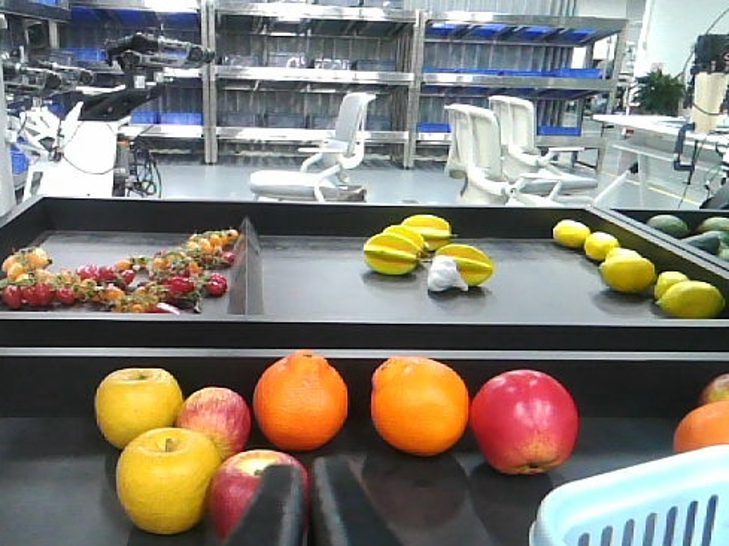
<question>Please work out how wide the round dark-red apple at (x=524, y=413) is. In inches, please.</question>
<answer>4 inches</answer>
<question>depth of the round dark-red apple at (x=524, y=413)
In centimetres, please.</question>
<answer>65 centimetres</answer>
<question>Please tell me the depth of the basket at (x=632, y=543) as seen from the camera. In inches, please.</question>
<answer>16 inches</answer>
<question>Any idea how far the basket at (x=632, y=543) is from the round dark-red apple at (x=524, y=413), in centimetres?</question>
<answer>25 centimetres</answer>
